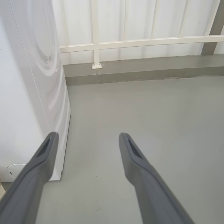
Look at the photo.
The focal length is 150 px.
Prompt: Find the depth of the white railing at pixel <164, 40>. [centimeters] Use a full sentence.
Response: Along the camera's viewing axis, the white railing at pixel <164, 40> is 108 centimeters out.

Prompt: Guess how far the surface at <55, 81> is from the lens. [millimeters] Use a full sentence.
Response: The range from the camera to the surface at <55, 81> is 501 millimeters.

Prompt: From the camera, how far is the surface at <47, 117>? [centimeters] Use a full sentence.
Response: The z-distance from the camera to the surface at <47, 117> is 41 centimeters.

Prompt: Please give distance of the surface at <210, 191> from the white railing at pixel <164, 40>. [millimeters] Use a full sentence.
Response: The white railing at pixel <164, 40> lies at a distance from the surface at <210, 191> of about 919 millimeters.

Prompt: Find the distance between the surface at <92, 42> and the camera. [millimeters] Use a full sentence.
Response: The camera sees the surface at <92, 42> at a depth of 1059 millimeters.

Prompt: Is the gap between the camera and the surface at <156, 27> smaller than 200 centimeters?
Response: yes

